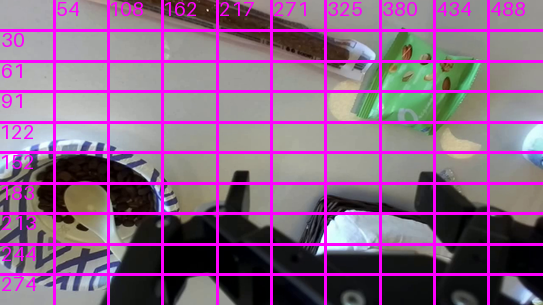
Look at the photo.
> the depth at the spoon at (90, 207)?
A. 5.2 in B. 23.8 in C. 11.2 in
C.
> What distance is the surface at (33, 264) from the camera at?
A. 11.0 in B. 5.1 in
A.
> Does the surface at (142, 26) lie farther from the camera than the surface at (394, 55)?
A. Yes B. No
B.
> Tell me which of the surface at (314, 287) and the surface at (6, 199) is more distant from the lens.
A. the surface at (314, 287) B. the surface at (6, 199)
B.
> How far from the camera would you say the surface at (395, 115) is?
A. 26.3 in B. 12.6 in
B.
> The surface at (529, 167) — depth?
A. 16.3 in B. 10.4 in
A.
